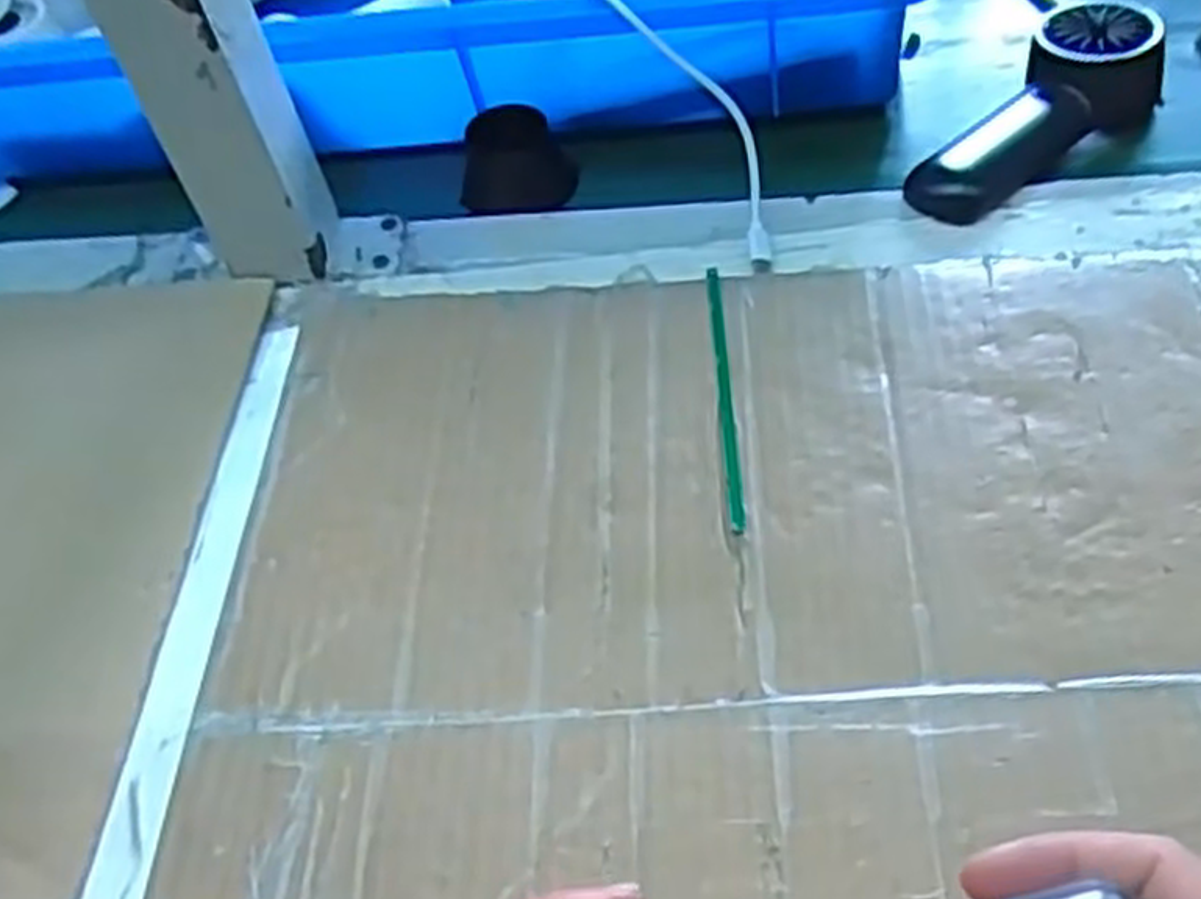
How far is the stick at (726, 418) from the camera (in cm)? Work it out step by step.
Opposite edges: (716, 269), (737, 537)
Real size ≈ 10.3 cm
Size in the image = sqrt((737 - 716)^2 + (537 - 269)^2) = 269 px
Focal length ≈ 1200 px
Distance from the camera = focal length * real size / size in the image = 1200 * 10.3 / 269 = 45.9 cm
